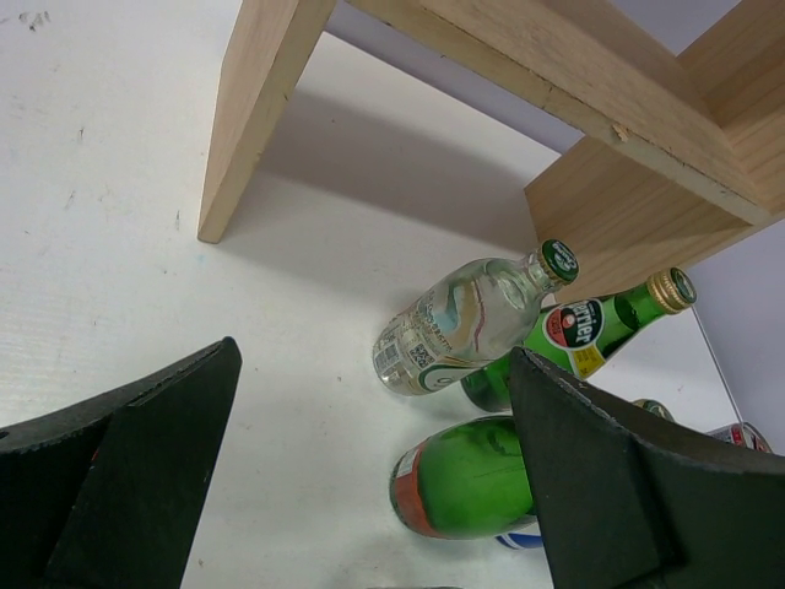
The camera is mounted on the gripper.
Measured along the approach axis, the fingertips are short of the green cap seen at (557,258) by 4.1 inches.
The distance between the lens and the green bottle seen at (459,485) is 10.6 inches.
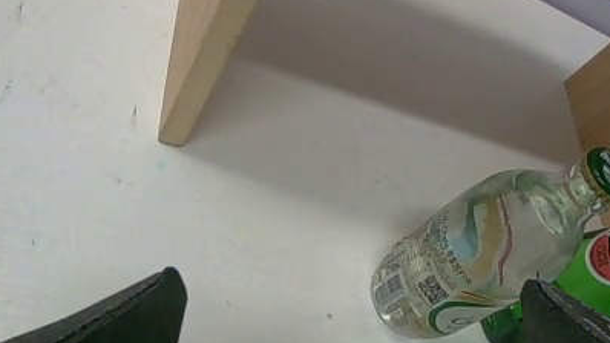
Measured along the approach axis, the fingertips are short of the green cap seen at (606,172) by 4.0 inches.
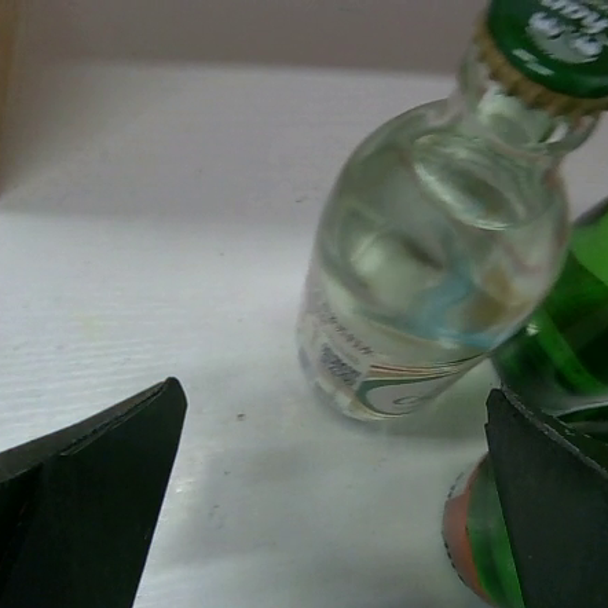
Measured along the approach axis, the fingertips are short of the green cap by 0.3 inches.
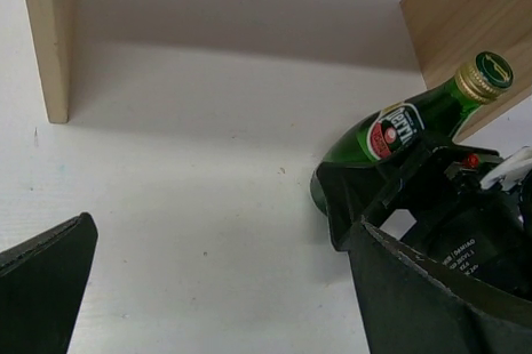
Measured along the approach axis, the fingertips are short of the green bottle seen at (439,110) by 5.1 inches.
